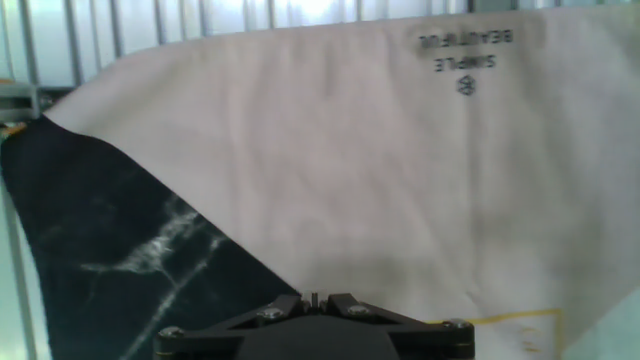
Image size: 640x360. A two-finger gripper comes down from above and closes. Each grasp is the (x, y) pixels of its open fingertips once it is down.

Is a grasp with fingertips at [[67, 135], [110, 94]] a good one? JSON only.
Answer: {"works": false, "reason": "finger_hits_object"}

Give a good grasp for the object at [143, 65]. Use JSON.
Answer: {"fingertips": [[70, 88], [114, 135]]}

